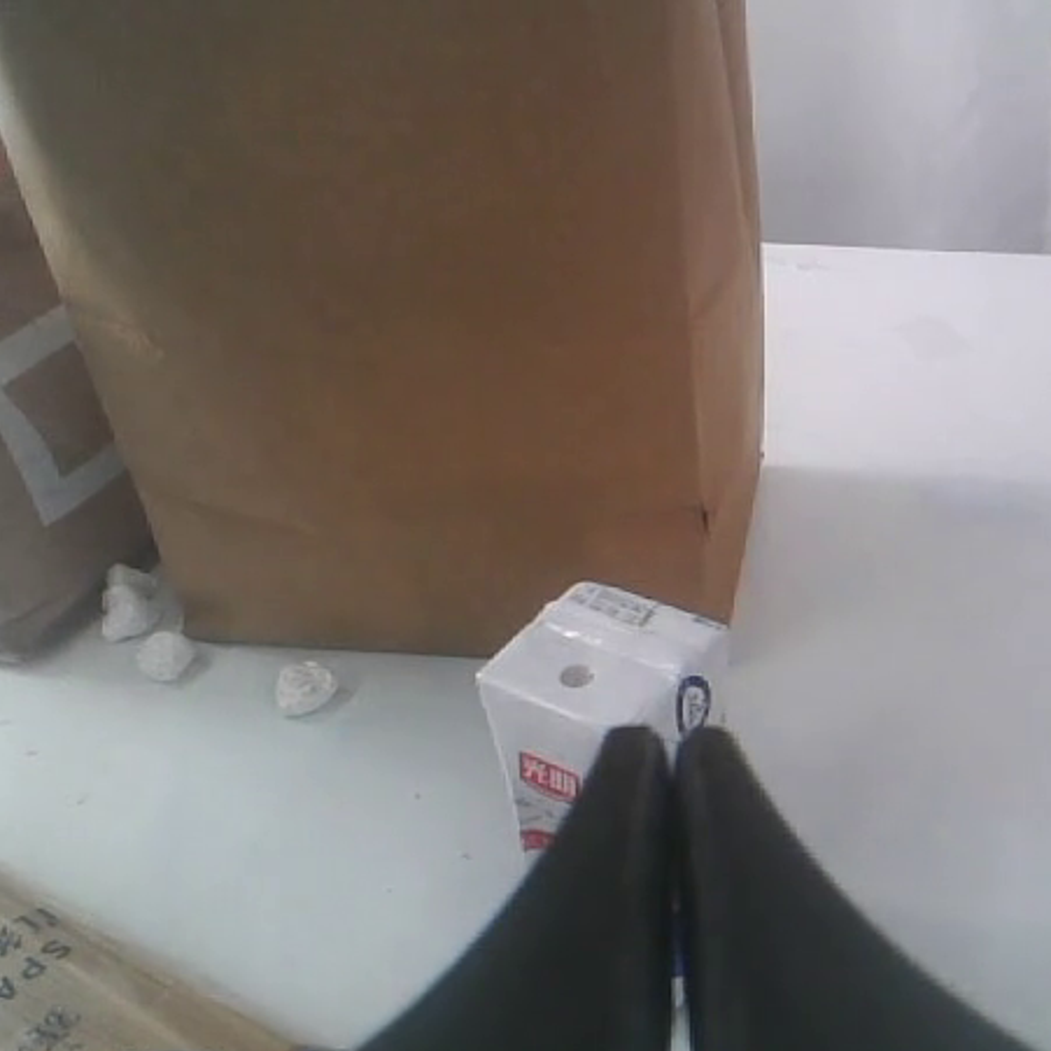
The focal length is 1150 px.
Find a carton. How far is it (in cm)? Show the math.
Location: (586, 702)
Opposite edges: (500, 762), (692, 615)
Span in the image = √((692 − 500)² + (762 − 615)²) = 242 px
True span ≈ 6.0 cm
Depth = focal length × true span / span in the image = 1150 × 6.0 / 242 = 28.5 cm
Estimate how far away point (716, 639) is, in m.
0.280
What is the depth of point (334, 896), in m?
0.343
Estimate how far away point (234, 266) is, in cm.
31.9
